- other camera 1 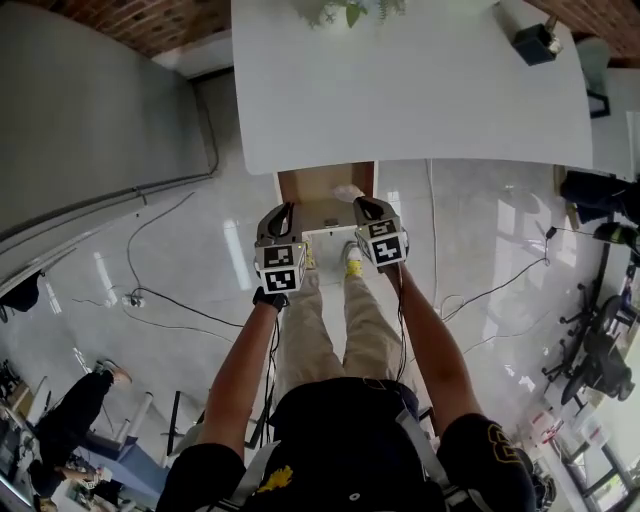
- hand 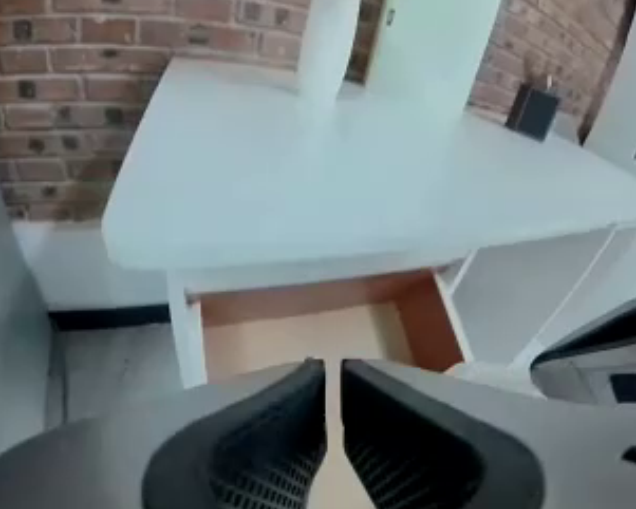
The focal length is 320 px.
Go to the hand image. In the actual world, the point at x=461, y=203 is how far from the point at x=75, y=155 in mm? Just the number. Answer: 753
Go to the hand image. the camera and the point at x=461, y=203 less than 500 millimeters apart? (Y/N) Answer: Y.
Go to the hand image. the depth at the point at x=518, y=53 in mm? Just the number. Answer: 831
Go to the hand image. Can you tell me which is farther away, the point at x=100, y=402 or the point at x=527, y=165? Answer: point at x=100, y=402
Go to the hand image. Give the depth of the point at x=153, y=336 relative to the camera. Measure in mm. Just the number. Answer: 901
